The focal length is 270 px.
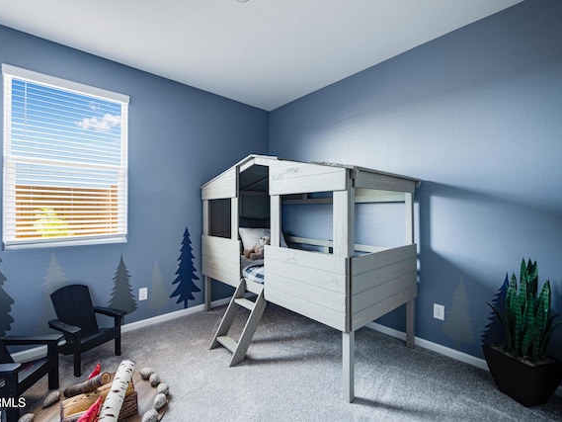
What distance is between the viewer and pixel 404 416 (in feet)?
5.10

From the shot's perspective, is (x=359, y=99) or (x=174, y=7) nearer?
(x=174, y=7)

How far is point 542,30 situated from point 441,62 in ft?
1.92

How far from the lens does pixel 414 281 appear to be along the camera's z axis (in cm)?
229

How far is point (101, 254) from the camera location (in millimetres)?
2385

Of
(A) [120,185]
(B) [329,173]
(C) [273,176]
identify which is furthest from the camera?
(A) [120,185]

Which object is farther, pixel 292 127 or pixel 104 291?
pixel 292 127

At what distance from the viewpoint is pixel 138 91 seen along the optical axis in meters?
2.60

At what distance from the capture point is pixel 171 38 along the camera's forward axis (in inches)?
83.6

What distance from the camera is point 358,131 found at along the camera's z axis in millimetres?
2782

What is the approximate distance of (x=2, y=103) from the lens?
1.93 m

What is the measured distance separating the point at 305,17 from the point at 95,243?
252 centimetres

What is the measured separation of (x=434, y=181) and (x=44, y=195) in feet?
10.5

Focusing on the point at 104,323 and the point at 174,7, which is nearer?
the point at 174,7

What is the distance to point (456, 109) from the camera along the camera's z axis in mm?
2161

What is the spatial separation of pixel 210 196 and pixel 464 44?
8.38 feet

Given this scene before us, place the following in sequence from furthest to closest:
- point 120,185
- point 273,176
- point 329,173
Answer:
point 120,185, point 273,176, point 329,173

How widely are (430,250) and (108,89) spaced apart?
125 inches

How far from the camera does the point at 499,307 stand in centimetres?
198

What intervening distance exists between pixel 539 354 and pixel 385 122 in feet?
6.51

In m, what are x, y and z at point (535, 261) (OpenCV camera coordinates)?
(1.66, 0.33, 1.83)

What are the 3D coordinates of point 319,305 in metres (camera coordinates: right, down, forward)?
(0.25, 0.63, 1.80)

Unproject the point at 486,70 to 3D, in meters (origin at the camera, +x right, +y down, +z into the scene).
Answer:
(1.49, -1.02, 2.03)
